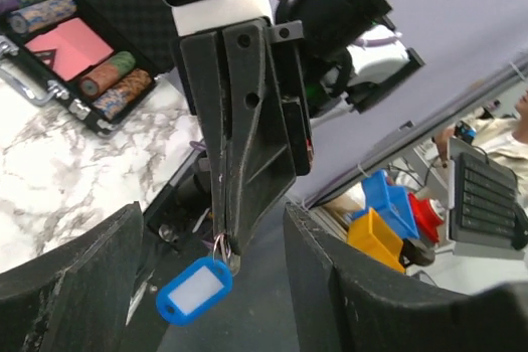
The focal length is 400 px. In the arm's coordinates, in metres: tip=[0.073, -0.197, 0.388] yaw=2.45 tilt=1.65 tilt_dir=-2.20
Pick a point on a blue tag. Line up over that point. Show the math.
Blue tag: pixel (204, 281)
Where the gripper would land: below the picture
Gap right in the picture: about 0.031 m
Gap up in the picture: about 0.002 m
Picture right, in the arm's axes = (cos(yaw), sin(yaw)) = (cos(2.45), sin(2.45)) = (-0.770, 0.638)
Picture up, in the arm's axes = (-sin(yaw), cos(yaw)) = (-0.638, -0.770)
Move = gap right * picture right + gap up * picture up = 0.031 * (-0.770, 0.638) + 0.002 * (-0.638, -0.770) = (-0.025, 0.018) m
Target = tip + move = (0.073, -0.197) + (-0.025, 0.018) = (0.048, -0.179) m
Distance to move = sqrt((-0.025)^2 + 0.018^2) = 0.031 m
Lined up to begin with (within 0.02 m)? 0.031 >= 0.02, so no
